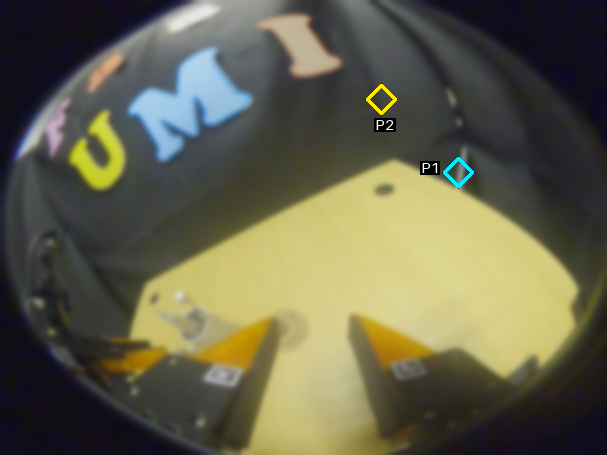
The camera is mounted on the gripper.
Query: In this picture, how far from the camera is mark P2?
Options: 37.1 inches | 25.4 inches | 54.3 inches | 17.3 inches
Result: 17.3 inches
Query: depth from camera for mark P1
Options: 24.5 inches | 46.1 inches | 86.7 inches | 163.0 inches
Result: 24.5 inches
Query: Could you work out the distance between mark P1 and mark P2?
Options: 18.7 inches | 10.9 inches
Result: 18.7 inches
